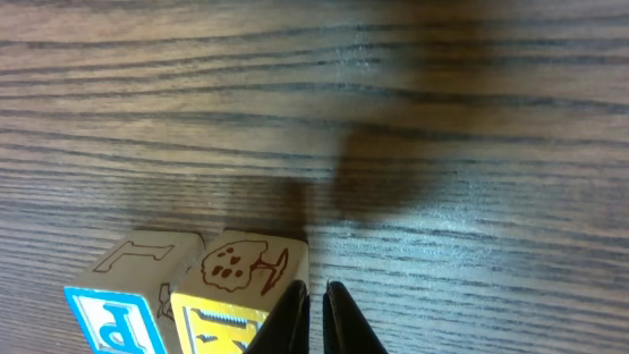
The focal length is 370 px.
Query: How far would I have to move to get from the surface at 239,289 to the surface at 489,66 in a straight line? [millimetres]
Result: About 81 millimetres, straight-line.
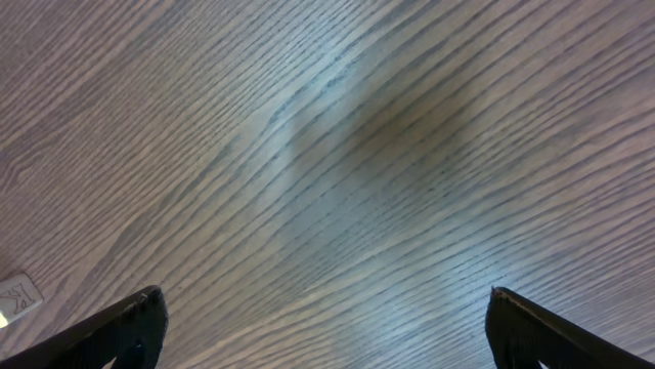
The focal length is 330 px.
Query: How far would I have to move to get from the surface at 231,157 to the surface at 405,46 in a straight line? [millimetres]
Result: About 133 millimetres, straight-line.
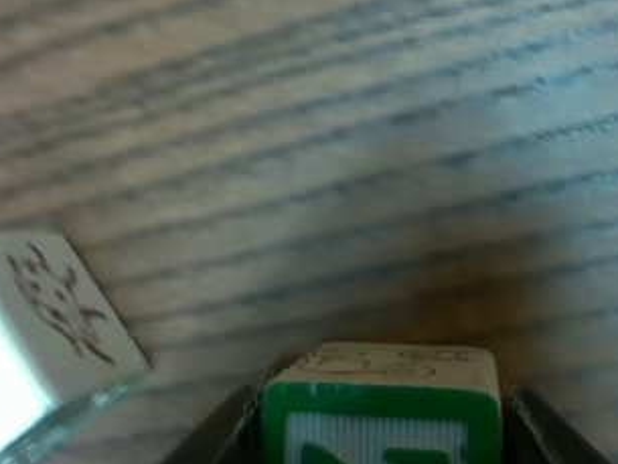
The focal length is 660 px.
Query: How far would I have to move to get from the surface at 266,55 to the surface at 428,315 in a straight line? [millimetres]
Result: About 54 millimetres, straight-line.
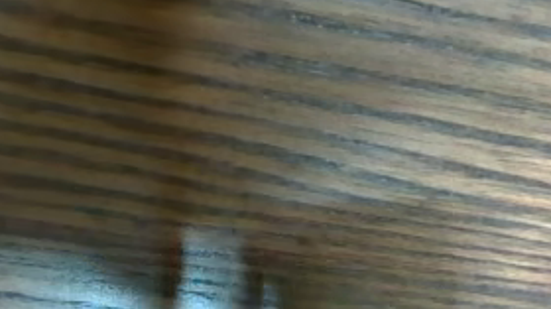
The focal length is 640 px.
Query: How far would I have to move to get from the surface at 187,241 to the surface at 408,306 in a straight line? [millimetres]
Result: About 38 millimetres, straight-line.
